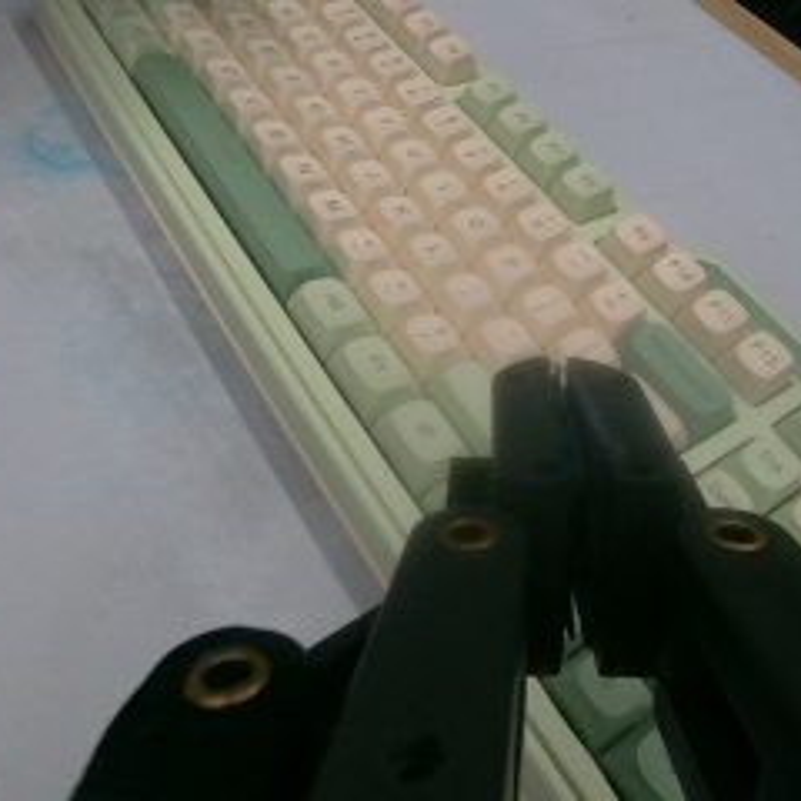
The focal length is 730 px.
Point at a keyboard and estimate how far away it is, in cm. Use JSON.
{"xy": [408, 238], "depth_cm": 22.1}
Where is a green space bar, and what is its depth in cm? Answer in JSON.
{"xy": [272, 235], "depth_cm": 20.9}
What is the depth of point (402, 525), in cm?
17.0
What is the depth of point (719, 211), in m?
0.33
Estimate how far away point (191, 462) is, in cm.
19.0
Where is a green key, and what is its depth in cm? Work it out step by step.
Position in the image: (655, 355)
Edge pixels: (638, 331), (718, 425)
Apparent span = sqrt((718 - 638)^2 + (425 - 331)^2) = 123 px
Actual span ≈ 3.5 cm
Depth = focal length * actual span / apparent span = 730 * 3.5 / 123 = 20.8 cm
